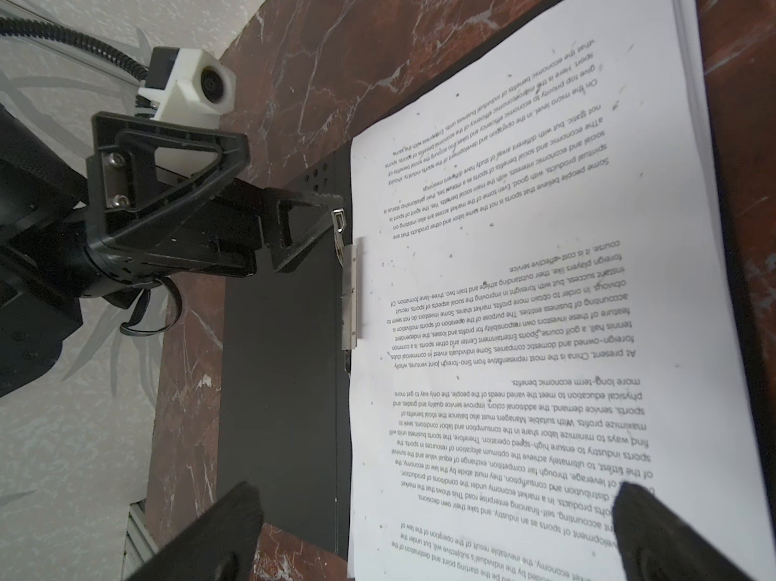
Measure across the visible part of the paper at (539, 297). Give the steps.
Real size ≈ 20.7 cm
Edges: (359, 311), (725, 283)
Size in pixels = √((725 − 359)² + (311 − 283)²) = 367 px
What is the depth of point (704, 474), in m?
0.13
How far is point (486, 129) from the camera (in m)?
0.22
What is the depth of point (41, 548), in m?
0.56
